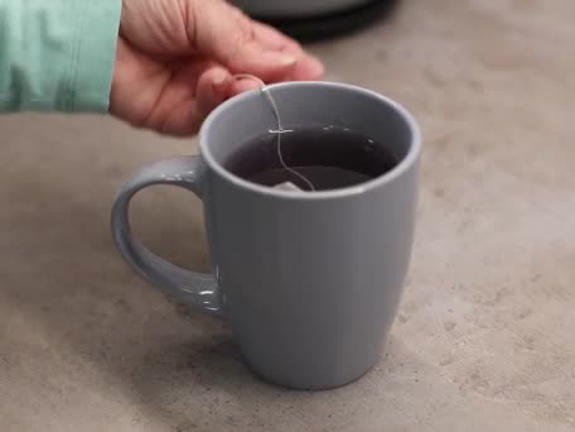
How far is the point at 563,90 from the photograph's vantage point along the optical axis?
0.73m

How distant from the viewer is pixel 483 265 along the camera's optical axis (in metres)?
0.55

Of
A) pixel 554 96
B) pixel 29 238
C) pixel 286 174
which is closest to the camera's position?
pixel 286 174

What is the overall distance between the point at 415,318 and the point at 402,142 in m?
0.13

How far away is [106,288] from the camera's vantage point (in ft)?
1.80

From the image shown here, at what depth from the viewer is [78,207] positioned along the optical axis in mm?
616

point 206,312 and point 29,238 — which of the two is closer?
point 206,312

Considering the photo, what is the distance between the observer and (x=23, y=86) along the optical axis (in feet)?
1.70

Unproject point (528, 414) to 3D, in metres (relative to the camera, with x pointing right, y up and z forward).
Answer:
(0.13, -0.10, 0.45)

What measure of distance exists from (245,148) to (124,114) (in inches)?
5.5

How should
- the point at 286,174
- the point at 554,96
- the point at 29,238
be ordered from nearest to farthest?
the point at 286,174 → the point at 29,238 → the point at 554,96

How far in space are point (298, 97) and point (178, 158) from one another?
2.9 inches

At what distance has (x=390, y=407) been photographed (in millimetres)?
464

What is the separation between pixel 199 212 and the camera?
612 mm

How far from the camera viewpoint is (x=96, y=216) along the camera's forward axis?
608mm

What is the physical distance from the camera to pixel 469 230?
58 cm

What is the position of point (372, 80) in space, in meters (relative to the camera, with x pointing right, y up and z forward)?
(0.07, 0.12, 0.75)

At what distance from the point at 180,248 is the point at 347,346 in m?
0.17

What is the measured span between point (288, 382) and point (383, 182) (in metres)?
0.14

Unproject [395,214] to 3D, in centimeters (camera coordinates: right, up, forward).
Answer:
(5, 0, 41)

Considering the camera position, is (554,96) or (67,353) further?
(554,96)

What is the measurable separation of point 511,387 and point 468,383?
0.02 meters

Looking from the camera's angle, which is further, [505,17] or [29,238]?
[505,17]
